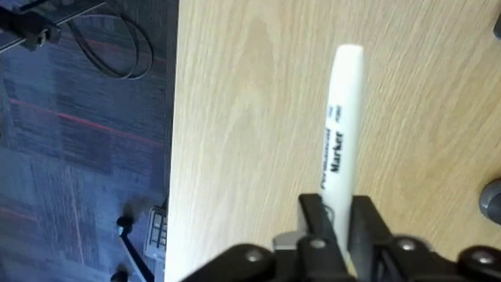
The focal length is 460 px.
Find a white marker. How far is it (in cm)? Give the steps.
Location: (343, 110)
Opposite edges: (323, 146), (357, 150)
Apparent size = √((357 − 323)² + (150 − 146)²) = 34 px
Actual size ≈ 1.2 cm
Distance from the camera = focal length × actual size ÷ apparent size = 460 × 1.2 ÷ 34 = 16.2 cm
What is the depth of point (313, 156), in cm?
55.7
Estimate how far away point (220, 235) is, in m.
0.684
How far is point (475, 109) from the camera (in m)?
0.471
